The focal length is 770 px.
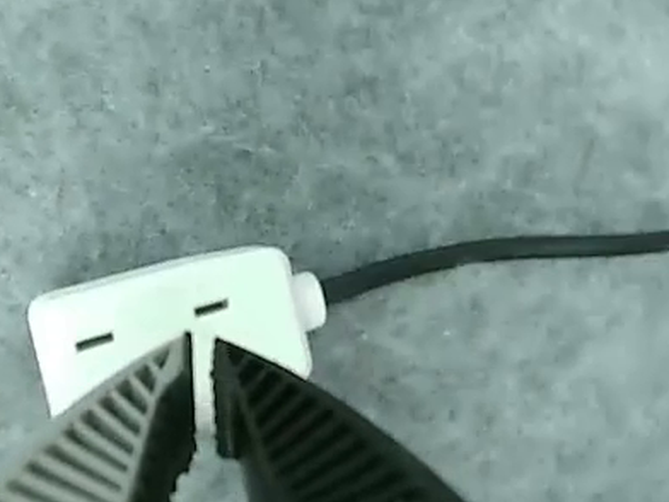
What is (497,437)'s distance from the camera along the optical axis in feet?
0.55

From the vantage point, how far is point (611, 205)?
0.16m

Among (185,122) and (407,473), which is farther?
(185,122)

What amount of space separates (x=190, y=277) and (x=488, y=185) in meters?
0.06

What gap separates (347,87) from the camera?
0.14 meters

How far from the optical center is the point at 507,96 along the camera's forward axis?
0.498 feet

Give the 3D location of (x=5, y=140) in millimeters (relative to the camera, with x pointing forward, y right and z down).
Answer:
(134, -59, -20)

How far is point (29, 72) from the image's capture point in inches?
5.20

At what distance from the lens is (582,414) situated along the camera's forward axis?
0.17 m

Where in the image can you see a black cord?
(552, 246)

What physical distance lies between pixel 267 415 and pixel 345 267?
0.179 ft

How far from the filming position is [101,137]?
0.451 feet

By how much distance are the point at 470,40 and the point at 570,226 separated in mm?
43

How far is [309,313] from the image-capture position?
145 millimetres

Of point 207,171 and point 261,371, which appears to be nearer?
point 261,371

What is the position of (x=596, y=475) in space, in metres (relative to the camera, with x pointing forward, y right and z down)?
(0.174, 0.055, 0.047)

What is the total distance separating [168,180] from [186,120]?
0.038 feet

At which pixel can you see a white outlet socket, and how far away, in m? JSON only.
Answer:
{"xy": [169, 320], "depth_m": 0.130}
